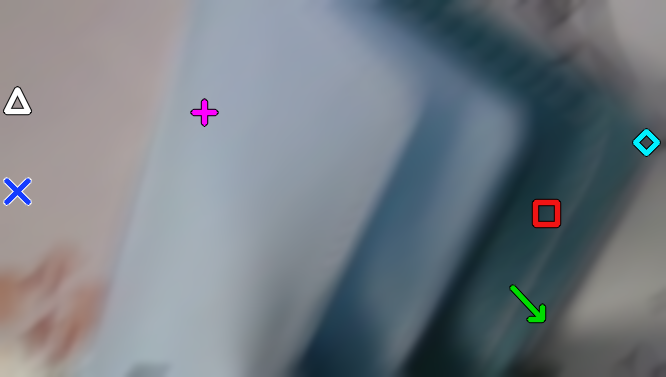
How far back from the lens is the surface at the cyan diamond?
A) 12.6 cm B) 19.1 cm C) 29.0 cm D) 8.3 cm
D) 8.3 cm
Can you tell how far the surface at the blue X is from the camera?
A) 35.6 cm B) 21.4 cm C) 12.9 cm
C) 12.9 cm
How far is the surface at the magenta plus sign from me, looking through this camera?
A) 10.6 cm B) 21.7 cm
A) 10.6 cm
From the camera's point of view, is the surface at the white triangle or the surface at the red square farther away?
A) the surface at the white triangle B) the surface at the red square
A) the surface at the white triangle
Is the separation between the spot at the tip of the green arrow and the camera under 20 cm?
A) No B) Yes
B) Yes
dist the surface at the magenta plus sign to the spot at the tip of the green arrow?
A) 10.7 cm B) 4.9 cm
B) 4.9 cm
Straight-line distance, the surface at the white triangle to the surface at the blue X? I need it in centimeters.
1.6 cm.
